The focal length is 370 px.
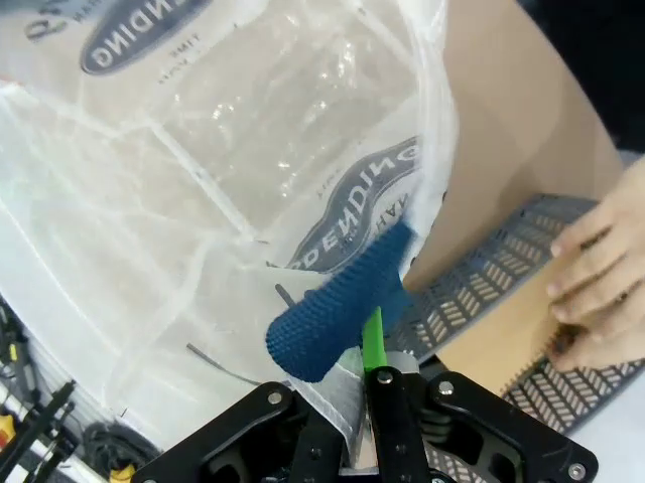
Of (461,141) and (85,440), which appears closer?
(461,141)

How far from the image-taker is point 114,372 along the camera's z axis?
0.435 meters

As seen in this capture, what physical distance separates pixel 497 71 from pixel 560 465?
0.383 metres

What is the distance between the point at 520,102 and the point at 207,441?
16.21 inches

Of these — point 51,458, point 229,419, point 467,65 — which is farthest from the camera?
point 51,458

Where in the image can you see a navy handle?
(338,303)

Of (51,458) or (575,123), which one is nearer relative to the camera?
(575,123)

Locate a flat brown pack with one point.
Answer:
[504, 337]

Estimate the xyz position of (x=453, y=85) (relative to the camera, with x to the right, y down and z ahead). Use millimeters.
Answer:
(134, -171, 335)

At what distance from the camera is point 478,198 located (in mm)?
367

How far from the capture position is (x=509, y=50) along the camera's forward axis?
0.320m

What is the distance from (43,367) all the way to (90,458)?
24.8 cm

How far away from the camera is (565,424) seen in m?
0.305

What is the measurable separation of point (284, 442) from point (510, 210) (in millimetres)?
364

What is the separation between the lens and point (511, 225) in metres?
0.347

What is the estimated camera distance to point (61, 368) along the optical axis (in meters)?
0.619

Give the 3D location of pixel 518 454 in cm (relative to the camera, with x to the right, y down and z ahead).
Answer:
(4.6, 4.8, 6.8)

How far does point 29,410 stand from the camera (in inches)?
25.27

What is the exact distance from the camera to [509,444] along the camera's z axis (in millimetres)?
71
